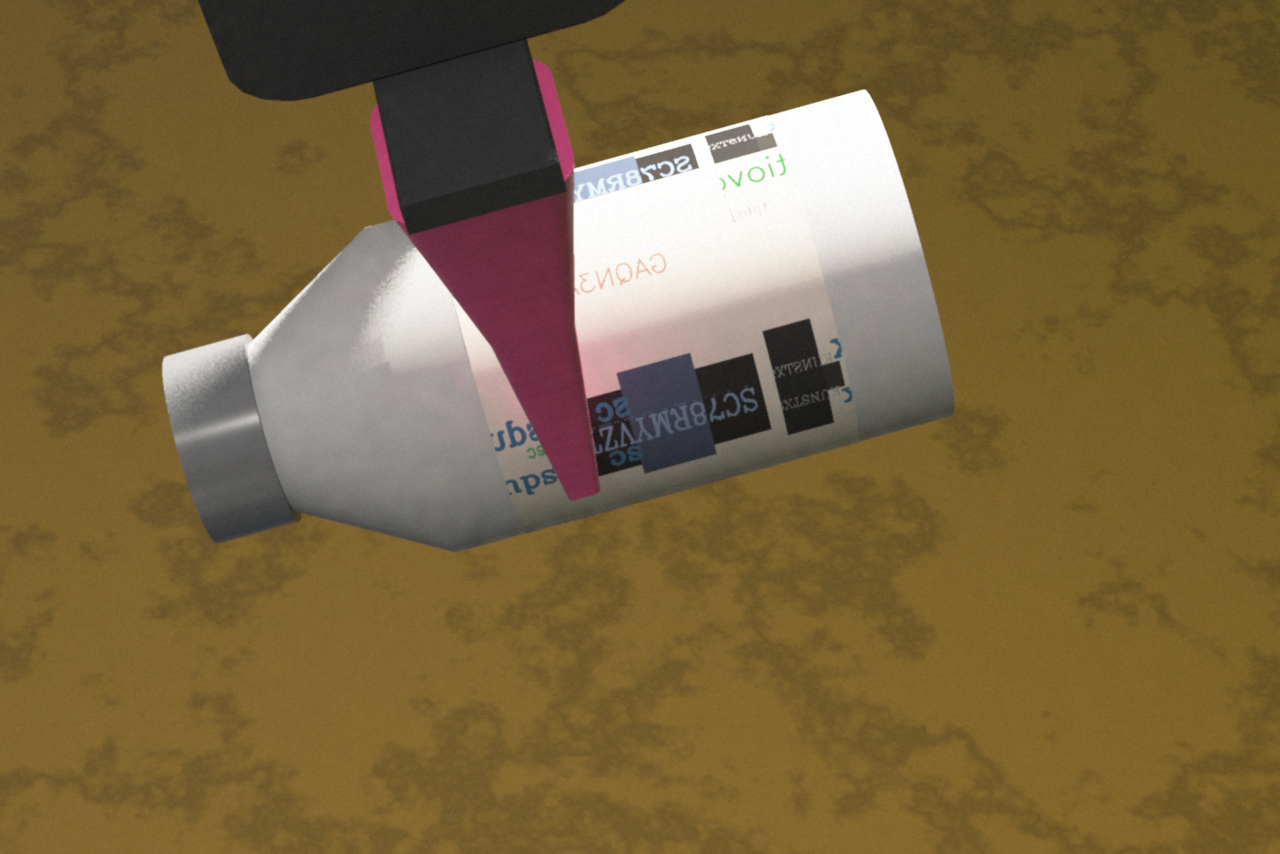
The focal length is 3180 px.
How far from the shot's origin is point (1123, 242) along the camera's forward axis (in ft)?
7.461

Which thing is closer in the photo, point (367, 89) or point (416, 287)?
point (416, 287)

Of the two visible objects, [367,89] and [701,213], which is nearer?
[701,213]

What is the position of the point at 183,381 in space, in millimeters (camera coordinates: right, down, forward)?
(-69, -7, 479)

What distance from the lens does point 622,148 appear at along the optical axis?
2322 millimetres

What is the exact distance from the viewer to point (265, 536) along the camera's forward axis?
2037mm

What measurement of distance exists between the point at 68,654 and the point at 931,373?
154.7 cm

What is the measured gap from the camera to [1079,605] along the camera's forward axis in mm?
2027

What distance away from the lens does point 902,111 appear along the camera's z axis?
2.366 meters

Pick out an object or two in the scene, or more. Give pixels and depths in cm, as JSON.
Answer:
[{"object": "bottle", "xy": [682, 334], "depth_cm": 46.4}]

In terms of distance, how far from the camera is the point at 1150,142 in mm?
2354

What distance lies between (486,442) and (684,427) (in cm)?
2.9

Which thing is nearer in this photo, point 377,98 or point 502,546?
point 377,98

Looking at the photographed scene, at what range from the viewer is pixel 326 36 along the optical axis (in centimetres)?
39.4

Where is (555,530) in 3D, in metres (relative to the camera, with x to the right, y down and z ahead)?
(-0.054, 0.067, 2.052)

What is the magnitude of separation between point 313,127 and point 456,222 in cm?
194.8

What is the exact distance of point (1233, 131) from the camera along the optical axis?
2.367 meters

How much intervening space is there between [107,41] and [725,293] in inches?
77.93
